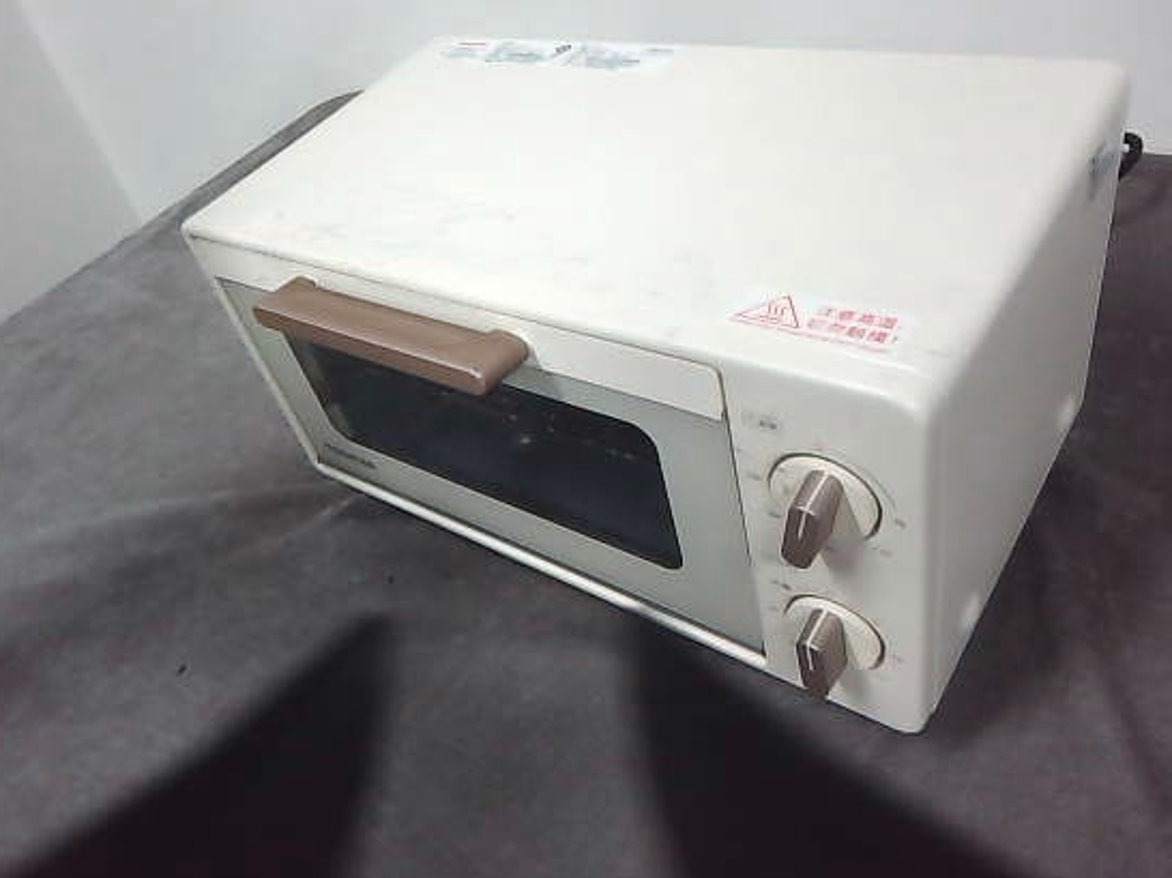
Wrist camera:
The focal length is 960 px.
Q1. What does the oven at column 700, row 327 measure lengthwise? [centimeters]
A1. Estimated 38.7 centimeters.

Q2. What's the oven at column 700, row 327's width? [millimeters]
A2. 269 millimeters or so.

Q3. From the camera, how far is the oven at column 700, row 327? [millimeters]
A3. Roughly 312 millimeters.

